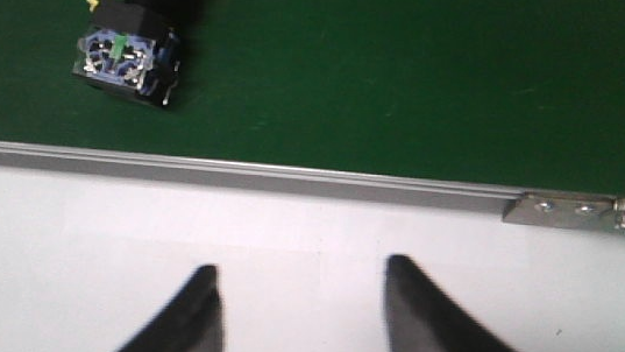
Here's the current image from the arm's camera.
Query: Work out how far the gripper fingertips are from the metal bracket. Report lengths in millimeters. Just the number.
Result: 174
